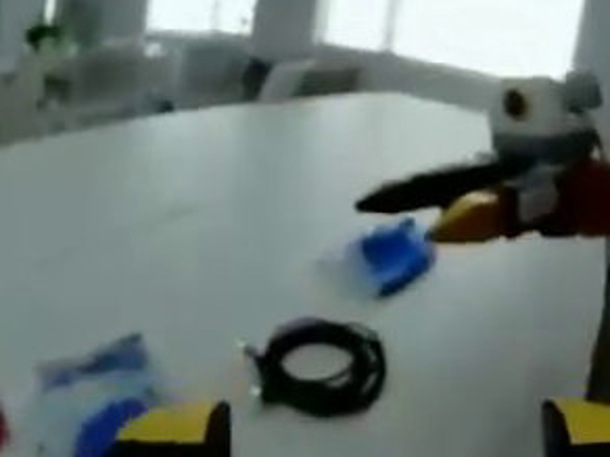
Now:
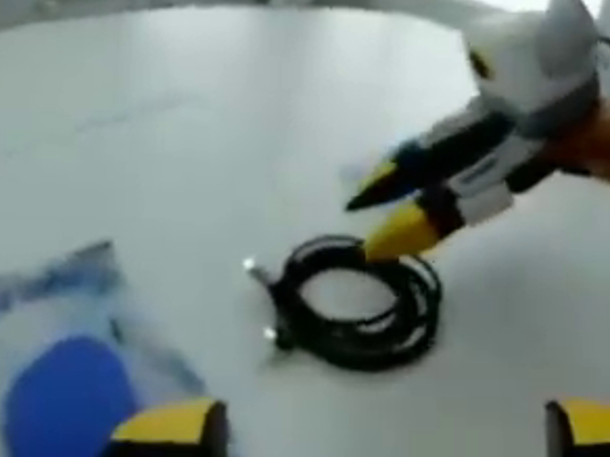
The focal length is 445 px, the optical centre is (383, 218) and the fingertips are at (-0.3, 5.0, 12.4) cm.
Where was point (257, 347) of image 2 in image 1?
[249, 401]
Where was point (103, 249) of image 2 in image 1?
[134, 340]
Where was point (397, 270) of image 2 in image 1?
[355, 339]
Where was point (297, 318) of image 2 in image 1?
[277, 380]
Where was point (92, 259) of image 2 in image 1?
[127, 347]
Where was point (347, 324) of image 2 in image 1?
[315, 383]
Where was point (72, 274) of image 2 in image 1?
[113, 357]
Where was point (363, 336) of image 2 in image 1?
[327, 390]
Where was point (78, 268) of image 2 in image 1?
[117, 353]
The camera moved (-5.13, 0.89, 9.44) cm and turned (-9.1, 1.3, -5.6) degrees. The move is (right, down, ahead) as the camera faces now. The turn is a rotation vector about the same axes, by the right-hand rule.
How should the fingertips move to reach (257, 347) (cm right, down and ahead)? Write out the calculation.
Same point in image 1: (249, 401)
Lens distortion: too large to triangulate
Depth by eye ≈ 23.5 cm
Right of the camera ≈ -7.0 cm
Down from the camera ≈ 7.3 cm
Offset = (right, down, depth) - fingertips = (-7.0, 7.3, 23.5) - (-0.3, 5.0, 12.4) = (-6.7, 2.3, 11.1) cm
Between the fingers? no
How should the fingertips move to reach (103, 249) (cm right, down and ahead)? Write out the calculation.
Same point in image 1: (134, 340)
Lens distortion: too large to triangulate
Depth by eye ≈ 22.5 cm
Right of the camera ≈ -16.6 cm
Down from the camera ≈ 1.8 cm
Offset = (right, down, depth) - fingertips = (-16.6, 1.8, 22.5) - (-0.3, 5.0, 12.4) = (-16.3, -3.2, 10.1) cm
Between the fingers? no
